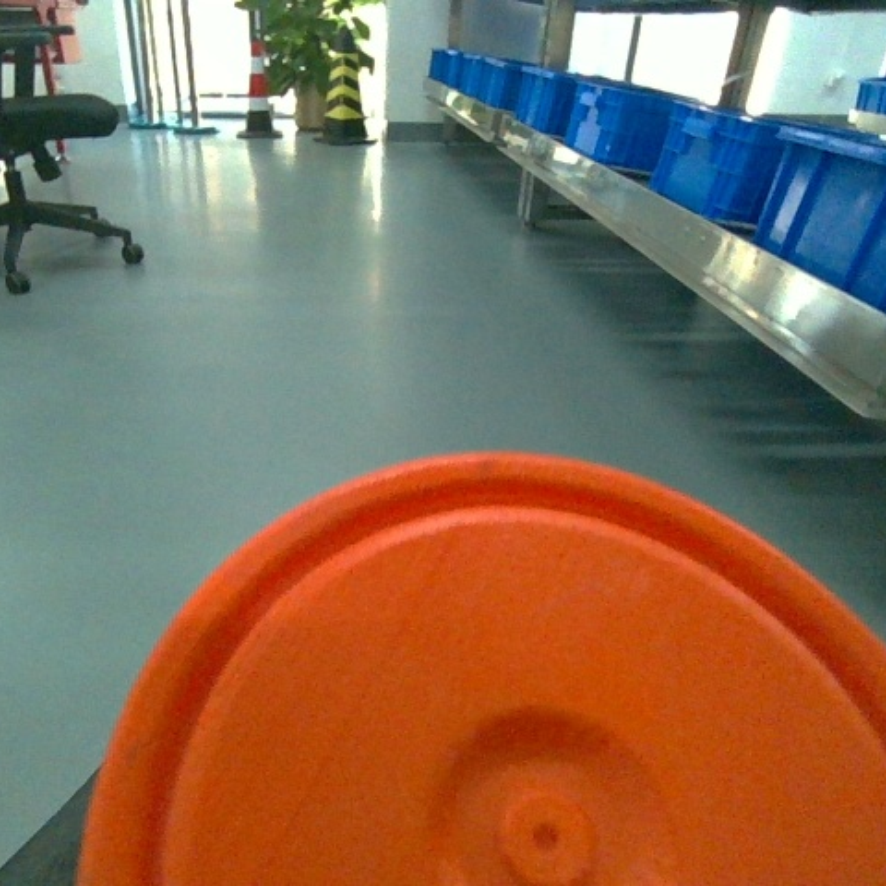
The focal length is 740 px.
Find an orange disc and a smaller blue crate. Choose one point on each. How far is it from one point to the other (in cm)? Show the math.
Orange disc: at (482, 669), depth ≈ 7.7 cm
Smaller blue crate: at (848, 216), depth ≈ 89.3 cm
Difference across the image ≈ 66.6 cm
Depth difference = 89.3 - 7.7 = 81.6 cm
Distance = √(difference across the image² + depth difference²) = √(66.6² + 81.6²) = 105.3 cm
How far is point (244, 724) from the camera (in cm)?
7.7
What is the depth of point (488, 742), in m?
0.076
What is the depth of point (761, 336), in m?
1.002
